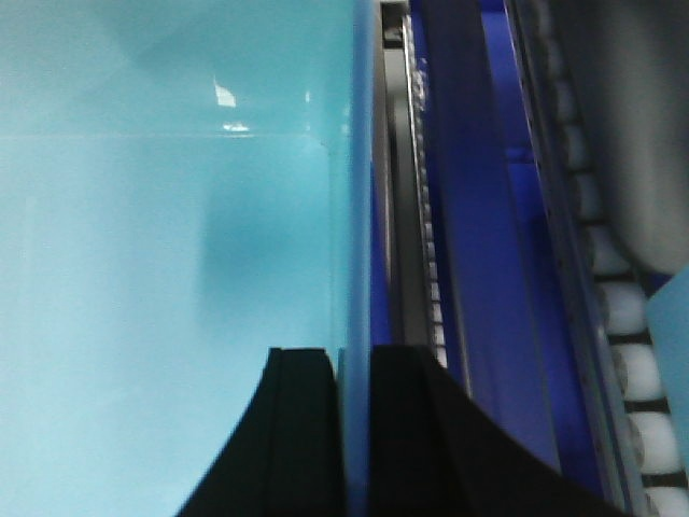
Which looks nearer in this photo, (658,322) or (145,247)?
(145,247)

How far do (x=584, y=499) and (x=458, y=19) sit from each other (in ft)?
1.075

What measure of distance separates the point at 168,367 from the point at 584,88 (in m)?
0.301

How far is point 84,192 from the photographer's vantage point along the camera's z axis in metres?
0.214

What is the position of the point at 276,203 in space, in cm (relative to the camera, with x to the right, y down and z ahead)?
(-2.9, -1.6, 22.2)

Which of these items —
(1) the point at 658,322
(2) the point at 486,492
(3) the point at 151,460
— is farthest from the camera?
(1) the point at 658,322

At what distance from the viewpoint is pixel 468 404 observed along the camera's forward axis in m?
0.090

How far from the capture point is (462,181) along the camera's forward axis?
292 mm

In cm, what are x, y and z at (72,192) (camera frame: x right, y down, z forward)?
(-10.9, -2.0, 21.5)

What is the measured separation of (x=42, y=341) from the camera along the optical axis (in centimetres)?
20.9

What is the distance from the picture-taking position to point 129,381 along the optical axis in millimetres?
202

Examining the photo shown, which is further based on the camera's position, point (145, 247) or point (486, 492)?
point (145, 247)

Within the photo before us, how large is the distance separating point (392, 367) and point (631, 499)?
0.781 feet

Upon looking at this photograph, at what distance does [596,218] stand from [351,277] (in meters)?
0.245

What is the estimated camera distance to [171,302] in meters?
0.205

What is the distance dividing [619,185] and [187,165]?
24.8cm

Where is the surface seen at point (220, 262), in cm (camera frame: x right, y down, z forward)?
(-5.0, 0.8, 21.3)

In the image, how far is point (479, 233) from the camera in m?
0.280

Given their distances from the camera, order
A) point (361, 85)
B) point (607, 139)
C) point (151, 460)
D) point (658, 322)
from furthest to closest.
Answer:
point (607, 139) > point (658, 322) > point (151, 460) > point (361, 85)

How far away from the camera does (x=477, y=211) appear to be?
28.5 centimetres

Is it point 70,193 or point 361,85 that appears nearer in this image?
point 361,85

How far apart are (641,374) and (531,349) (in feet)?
0.238

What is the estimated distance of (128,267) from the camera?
207mm
